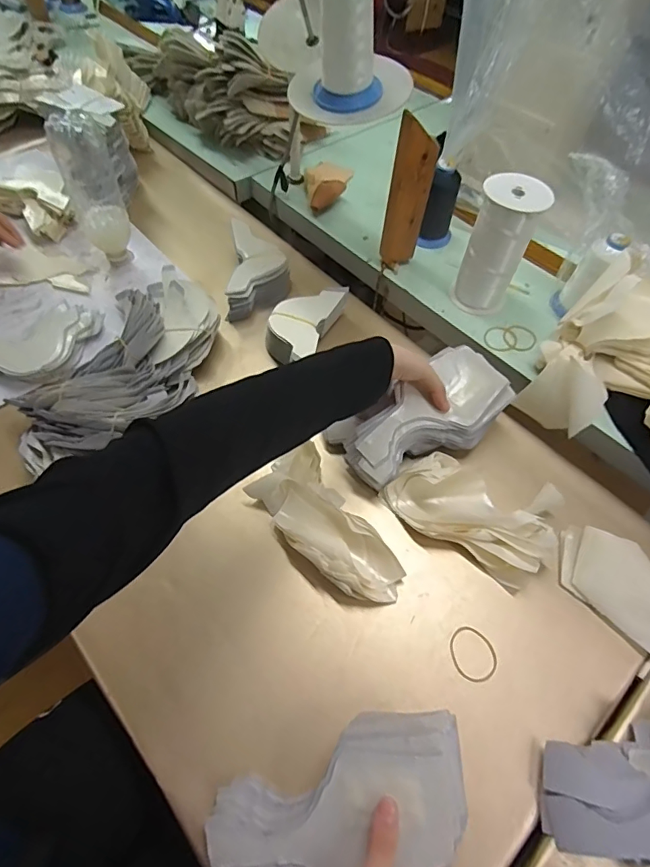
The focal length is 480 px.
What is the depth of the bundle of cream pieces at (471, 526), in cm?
51.1
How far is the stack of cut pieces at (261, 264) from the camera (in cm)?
68.5
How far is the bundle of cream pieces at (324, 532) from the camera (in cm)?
49.3
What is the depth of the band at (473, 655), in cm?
45.4
